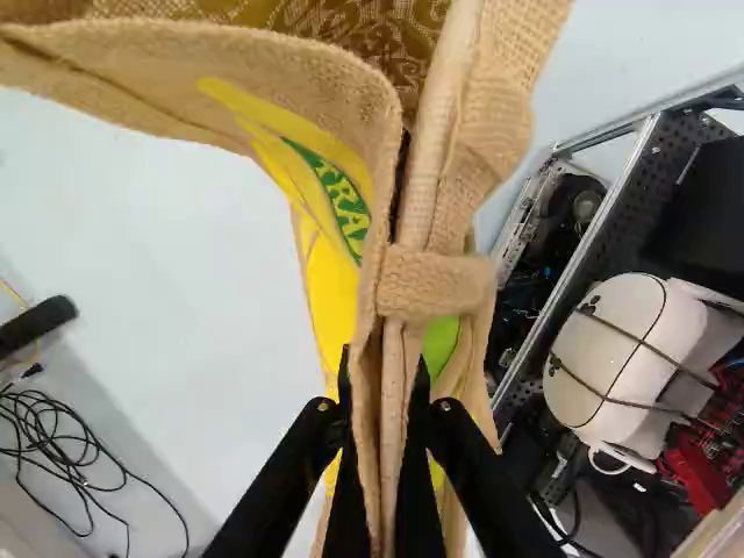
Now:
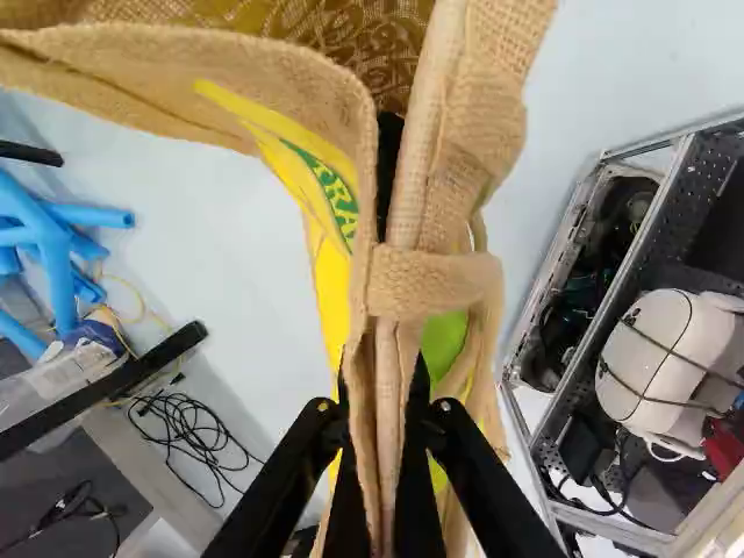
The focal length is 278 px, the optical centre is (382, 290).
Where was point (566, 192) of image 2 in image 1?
[514, 188]
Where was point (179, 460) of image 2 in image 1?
[33, 477]
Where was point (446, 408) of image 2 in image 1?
on the gripper
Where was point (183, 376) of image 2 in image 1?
[40, 367]
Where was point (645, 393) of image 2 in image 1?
[609, 393]
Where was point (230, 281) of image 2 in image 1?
[114, 247]
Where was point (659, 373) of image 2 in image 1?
[627, 369]
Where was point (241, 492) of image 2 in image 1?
[116, 516]
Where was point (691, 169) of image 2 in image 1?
[655, 150]
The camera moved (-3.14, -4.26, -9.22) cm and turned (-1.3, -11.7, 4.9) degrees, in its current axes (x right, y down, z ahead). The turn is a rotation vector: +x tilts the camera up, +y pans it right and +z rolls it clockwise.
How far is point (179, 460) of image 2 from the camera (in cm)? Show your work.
In image 1: (33, 477)
Lens distortion: too large to triangulate
Depth ≈ 112.0 cm
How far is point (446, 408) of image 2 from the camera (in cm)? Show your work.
In image 1: it moves with the camera, so can't triangulate
Depth ≈ 12.4 cm
